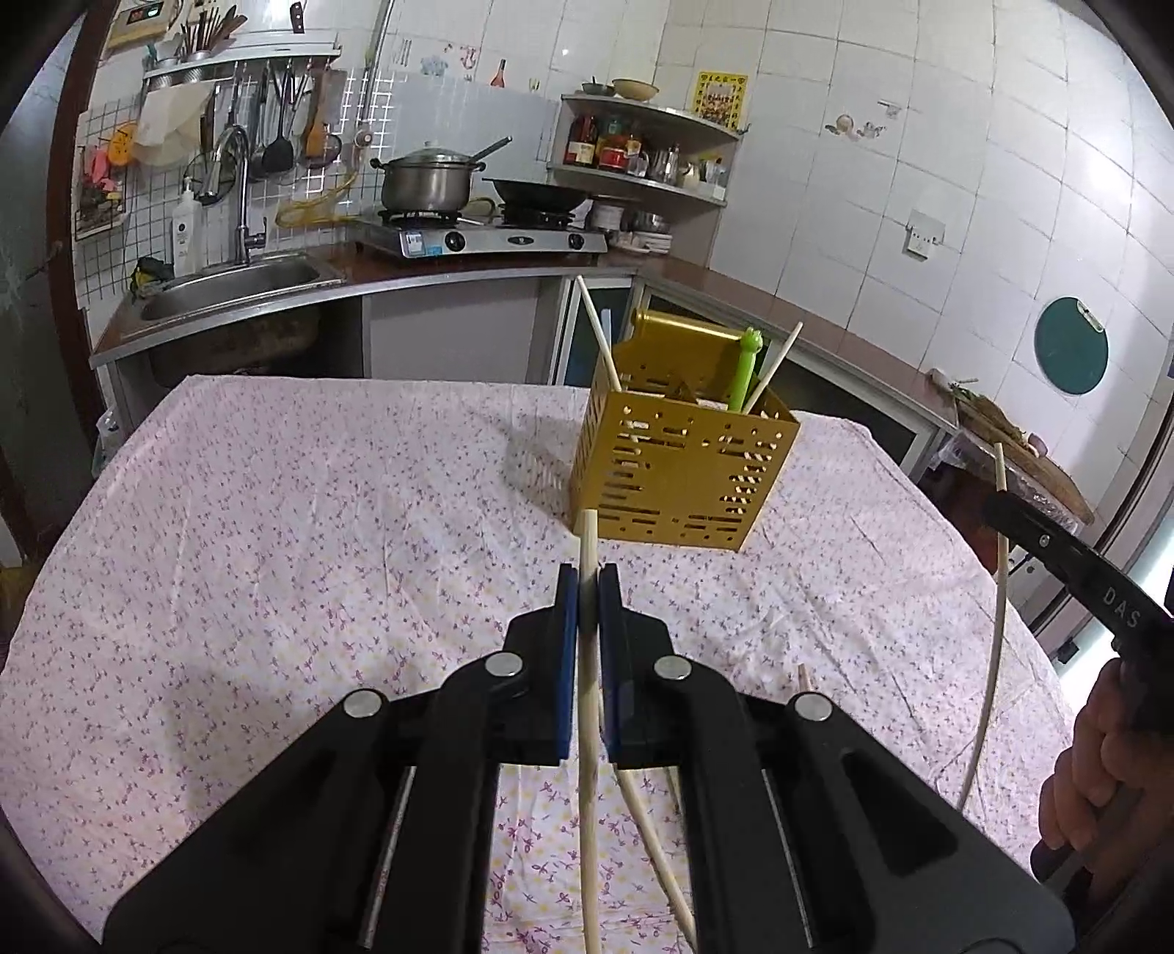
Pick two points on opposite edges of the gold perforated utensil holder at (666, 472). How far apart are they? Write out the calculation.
Physical size ~ 18.5 cm
Opposite edges: (662, 543), (714, 325)
Apparent size = sqrt((714 - 662)**2 + (543 - 325)**2) = 224 px
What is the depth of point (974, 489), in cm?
105.8
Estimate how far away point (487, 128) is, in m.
1.26
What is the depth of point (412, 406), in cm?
45.6
